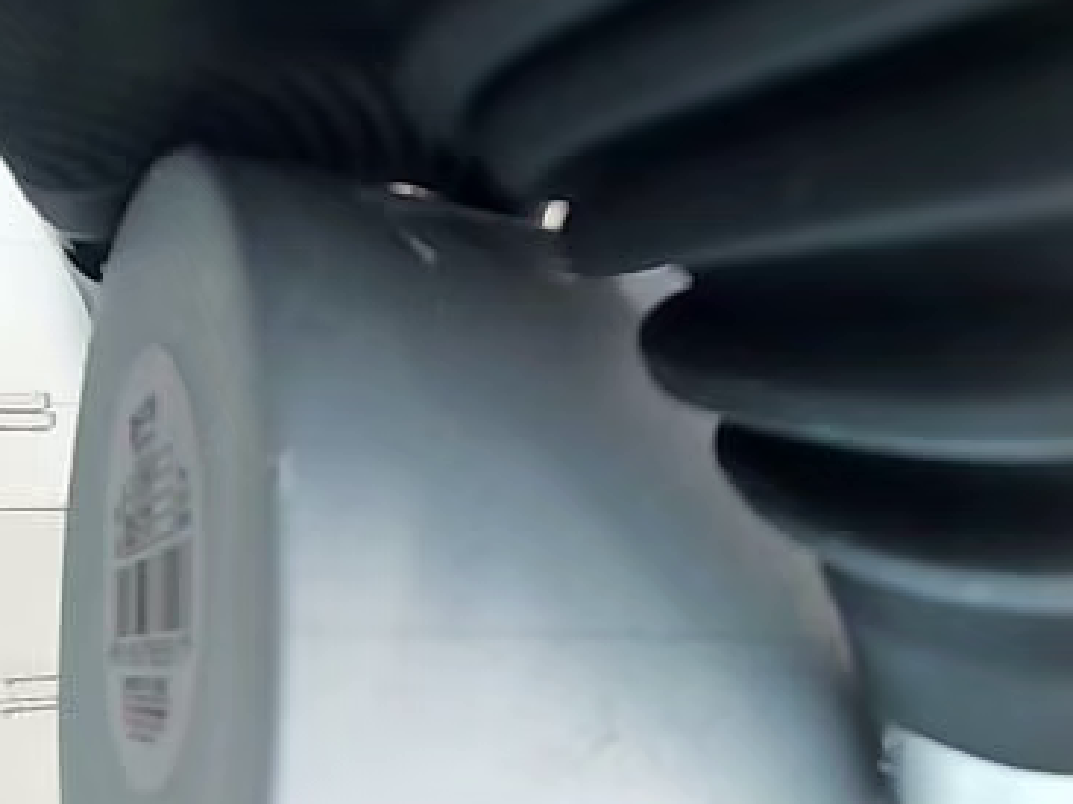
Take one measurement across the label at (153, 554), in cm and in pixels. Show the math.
Real size: about 4.0 cm
Opposite edges: (148, 791), (159, 348)
Size in the image = sqrt((159 - 148)^2 + (791 - 348)^2) = 443 px
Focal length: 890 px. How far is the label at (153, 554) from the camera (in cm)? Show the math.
Distance = focal length * real size / size in the image = 890 * 4.0 / 443 = 8.0 cm
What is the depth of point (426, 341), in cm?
7.1
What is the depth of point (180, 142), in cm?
8.1
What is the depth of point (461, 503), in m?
0.068
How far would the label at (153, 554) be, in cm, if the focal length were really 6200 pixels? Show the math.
Distance = focal length * real size / size in the image = 6200 * 4.0 / 443 = 56.0 cm
